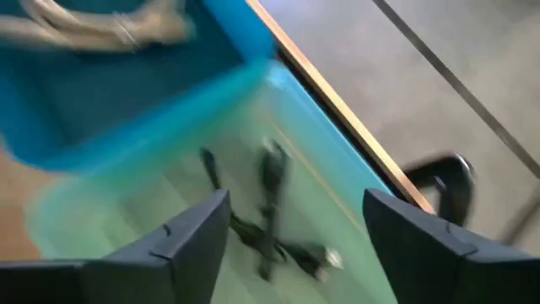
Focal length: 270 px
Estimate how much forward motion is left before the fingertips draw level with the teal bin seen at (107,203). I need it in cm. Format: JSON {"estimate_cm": 9.6}
